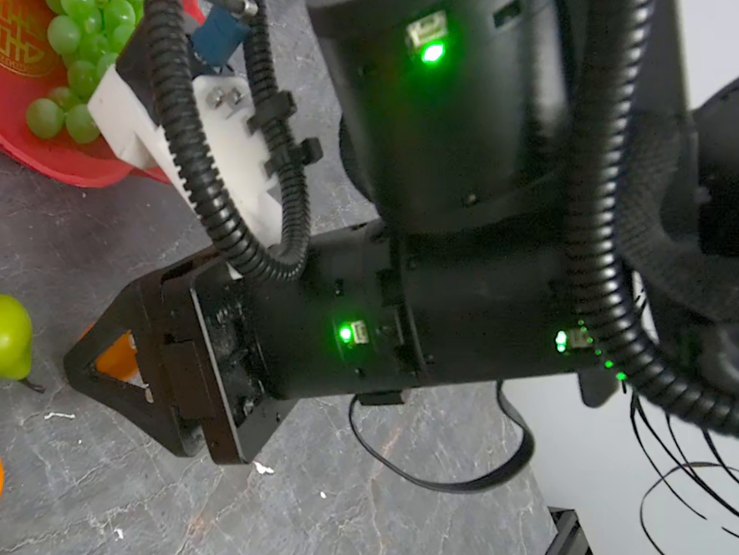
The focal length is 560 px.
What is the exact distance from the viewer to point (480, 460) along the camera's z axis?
1.889 ft

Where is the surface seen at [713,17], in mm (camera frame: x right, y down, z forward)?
(296, -219, 659)

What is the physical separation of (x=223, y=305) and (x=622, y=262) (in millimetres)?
110

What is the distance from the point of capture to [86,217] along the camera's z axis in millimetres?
287

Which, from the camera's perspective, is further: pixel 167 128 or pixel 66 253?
pixel 66 253

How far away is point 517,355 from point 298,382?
2.81 inches

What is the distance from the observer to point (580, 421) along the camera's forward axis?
2.341 ft

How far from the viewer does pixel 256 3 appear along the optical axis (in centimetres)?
20.1

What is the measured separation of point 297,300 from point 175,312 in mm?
42

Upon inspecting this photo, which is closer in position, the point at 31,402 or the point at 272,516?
the point at 31,402

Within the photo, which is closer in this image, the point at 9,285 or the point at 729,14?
the point at 9,285

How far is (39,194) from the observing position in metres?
0.265

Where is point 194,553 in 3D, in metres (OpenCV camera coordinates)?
(-0.086, 0.130, 0.261)

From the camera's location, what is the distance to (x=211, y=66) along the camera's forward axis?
20.1cm

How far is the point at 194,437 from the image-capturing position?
0.661 feet

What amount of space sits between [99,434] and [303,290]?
0.431 feet

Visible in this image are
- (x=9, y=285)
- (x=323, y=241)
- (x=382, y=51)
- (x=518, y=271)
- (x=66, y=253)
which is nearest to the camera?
(x=382, y=51)

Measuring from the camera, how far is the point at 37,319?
236mm

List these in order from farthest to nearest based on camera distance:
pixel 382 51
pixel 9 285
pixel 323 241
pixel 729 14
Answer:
pixel 729 14
pixel 9 285
pixel 323 241
pixel 382 51

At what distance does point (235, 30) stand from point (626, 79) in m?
0.123

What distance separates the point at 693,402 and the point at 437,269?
65 mm

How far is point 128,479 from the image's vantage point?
0.802ft

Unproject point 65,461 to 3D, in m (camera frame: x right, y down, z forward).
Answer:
(-0.134, 0.077, 0.220)
